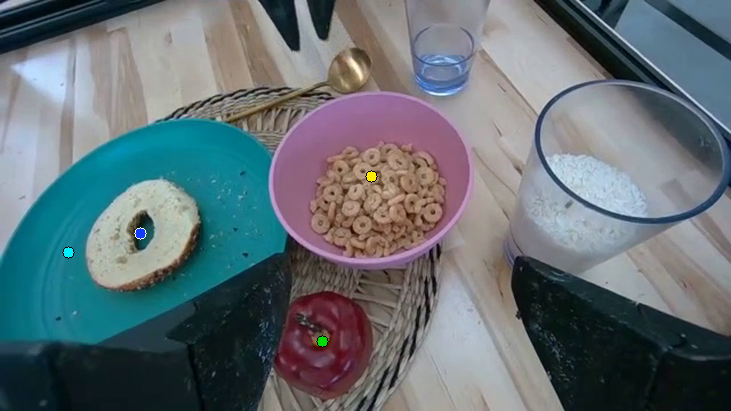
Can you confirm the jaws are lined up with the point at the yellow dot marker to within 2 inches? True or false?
true
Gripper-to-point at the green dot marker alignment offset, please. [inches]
left by 1.6, then down by 4.0
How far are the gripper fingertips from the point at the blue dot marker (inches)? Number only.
12.5
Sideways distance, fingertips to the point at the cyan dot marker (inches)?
left by 11.6
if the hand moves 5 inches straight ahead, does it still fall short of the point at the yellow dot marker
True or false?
true
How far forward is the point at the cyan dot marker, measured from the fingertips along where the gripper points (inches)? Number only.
8.3
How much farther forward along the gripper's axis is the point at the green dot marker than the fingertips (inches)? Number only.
3.5
